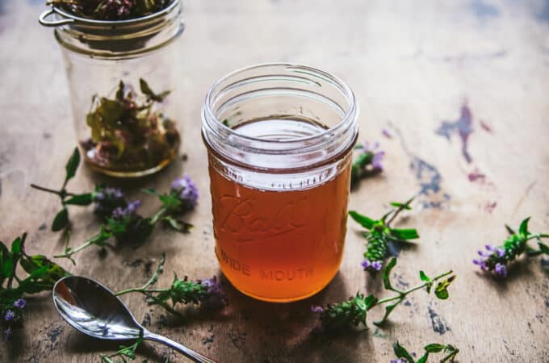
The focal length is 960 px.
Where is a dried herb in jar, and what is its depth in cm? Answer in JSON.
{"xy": [130, 131], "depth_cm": 65.6}
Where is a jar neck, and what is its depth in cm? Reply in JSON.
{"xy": [286, 106], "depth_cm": 58.8}
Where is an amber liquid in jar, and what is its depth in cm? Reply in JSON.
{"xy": [280, 225], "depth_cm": 53.9}
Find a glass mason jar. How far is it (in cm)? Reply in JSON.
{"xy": [279, 177], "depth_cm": 53.0}
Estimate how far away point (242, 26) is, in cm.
84.9
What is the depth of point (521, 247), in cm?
60.4
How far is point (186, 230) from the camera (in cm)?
63.7
